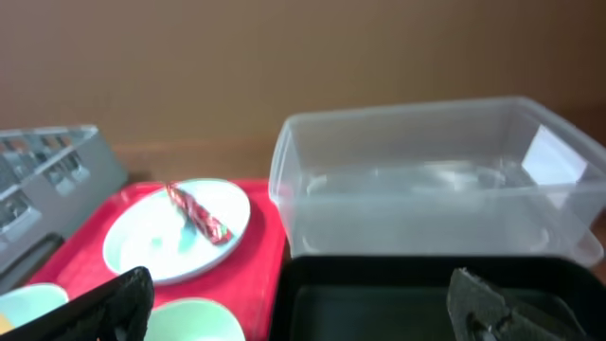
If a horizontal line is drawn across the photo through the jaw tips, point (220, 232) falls above it.
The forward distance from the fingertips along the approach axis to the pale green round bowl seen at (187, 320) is 0.119 m.
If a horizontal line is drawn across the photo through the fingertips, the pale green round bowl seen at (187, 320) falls below it.
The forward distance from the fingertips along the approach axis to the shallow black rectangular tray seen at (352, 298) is 0.150 m.
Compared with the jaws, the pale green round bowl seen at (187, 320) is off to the left.
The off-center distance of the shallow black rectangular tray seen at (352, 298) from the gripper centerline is 0.051 m right.
